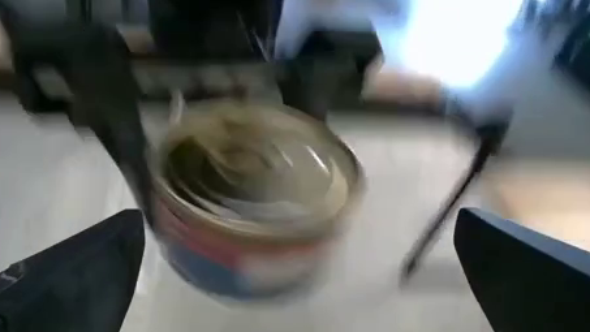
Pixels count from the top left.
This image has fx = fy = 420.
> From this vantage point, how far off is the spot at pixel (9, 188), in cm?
39.7
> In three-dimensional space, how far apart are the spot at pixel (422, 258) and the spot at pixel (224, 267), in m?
0.344
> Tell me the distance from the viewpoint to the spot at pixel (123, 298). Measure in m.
0.091
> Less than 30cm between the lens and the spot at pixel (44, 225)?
No.
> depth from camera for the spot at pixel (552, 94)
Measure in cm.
287.3
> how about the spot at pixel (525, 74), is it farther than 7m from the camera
No.
